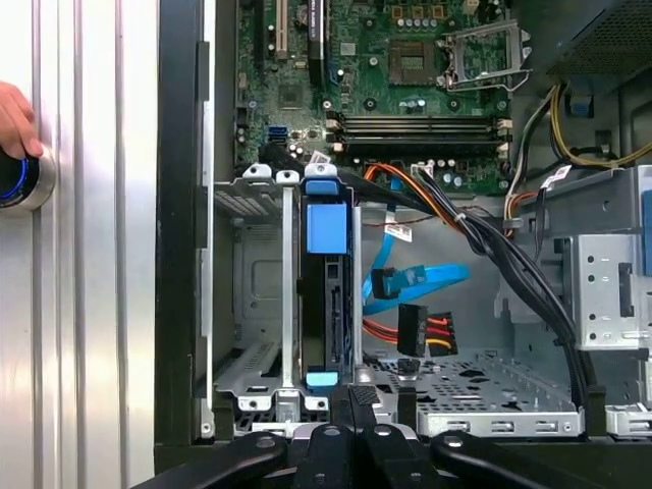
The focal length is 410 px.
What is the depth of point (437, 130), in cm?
34.9
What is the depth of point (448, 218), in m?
0.304
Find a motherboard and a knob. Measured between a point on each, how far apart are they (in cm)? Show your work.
Motherboard: pixel (347, 80), depth ≈ 36.2 cm
Knob: pixel (28, 178), depth ≈ 35.3 cm
Gap across the image ≈ 29.7 cm
Depth gap = 36.2 − 35.3 = 0.9 cm
Total distance = √(gap across the image² + depth gap²) = √(29.7² + 0.9²) = 29.7 cm
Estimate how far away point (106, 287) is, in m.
0.375
